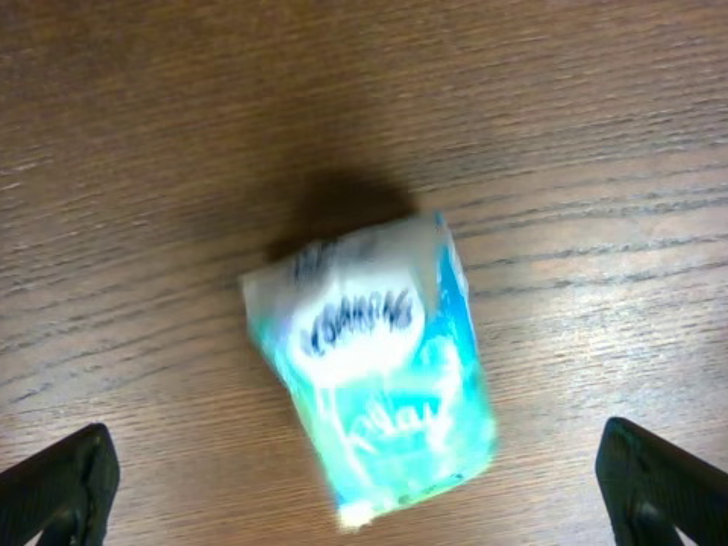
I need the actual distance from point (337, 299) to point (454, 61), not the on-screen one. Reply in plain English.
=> Somewhere around 2.5 inches.
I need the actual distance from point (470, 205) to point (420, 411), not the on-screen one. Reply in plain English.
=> Somewhere around 2.2 inches.
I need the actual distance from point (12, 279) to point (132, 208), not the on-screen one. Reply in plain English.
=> Somewhere around 1.6 inches.
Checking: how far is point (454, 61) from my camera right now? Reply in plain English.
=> About 4.7 inches.
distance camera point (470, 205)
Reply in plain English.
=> Somewhere near 5.3 inches.
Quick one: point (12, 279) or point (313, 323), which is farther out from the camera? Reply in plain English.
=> Probably point (12, 279).
